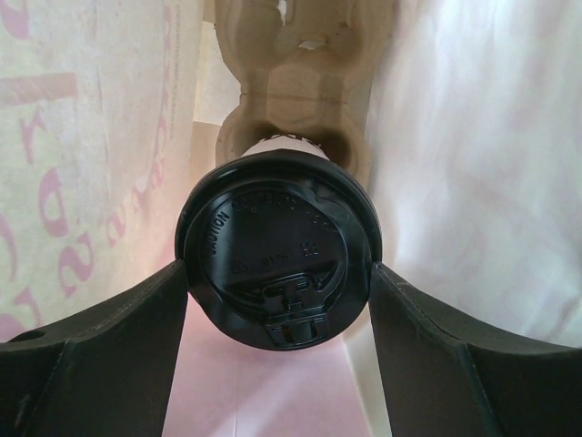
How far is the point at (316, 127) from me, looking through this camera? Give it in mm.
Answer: 253 millimetres
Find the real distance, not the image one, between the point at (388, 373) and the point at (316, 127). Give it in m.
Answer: 0.183 metres
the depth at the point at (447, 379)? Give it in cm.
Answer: 6.9 centimetres
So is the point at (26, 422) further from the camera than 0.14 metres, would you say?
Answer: no
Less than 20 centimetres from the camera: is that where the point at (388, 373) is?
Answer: yes
